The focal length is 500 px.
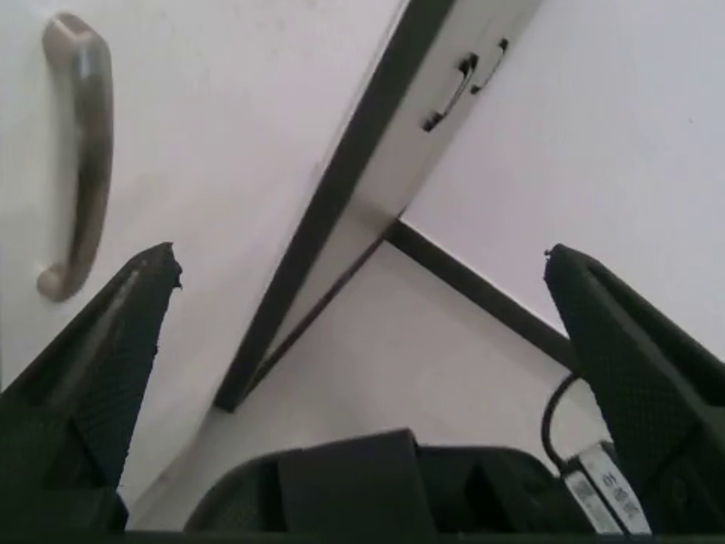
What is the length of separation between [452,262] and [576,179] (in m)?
0.30

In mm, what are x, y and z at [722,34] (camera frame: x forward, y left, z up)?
(779, -544, 361)

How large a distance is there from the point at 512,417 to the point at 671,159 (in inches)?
21.84

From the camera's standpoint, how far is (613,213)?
0.94m

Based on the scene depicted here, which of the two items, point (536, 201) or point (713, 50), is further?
point (536, 201)

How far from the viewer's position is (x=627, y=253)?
96.6cm

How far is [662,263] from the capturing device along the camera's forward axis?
951 mm

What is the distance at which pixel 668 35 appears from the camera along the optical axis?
2.612 feet

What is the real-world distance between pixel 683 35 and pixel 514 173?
325 millimetres

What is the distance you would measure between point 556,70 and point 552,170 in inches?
6.92

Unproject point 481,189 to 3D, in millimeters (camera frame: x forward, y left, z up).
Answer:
(1012, -236, 167)

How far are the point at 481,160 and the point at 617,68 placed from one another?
0.876 ft

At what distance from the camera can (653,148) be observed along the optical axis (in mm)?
873

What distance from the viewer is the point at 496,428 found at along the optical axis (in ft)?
3.21

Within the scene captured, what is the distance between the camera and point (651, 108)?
0.85m

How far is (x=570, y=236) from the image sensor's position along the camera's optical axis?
989 mm

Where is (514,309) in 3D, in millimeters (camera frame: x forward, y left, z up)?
(1098, -329, -82)

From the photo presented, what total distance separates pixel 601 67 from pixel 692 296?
0.46 metres

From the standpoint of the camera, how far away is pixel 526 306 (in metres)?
1.09
